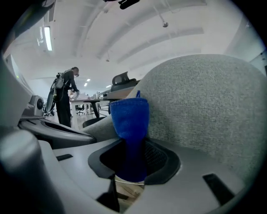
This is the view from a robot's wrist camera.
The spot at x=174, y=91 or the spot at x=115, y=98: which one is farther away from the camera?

spot at x=115, y=98

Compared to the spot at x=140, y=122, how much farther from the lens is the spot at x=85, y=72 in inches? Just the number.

144.8

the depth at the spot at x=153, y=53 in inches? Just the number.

125.8

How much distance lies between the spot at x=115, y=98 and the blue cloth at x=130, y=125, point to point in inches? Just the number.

8.1

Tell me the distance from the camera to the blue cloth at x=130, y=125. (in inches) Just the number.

3.5

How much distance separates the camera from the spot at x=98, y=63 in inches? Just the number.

135.8

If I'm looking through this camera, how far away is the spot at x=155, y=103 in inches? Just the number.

4.0

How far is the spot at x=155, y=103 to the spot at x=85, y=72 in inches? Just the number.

231.6

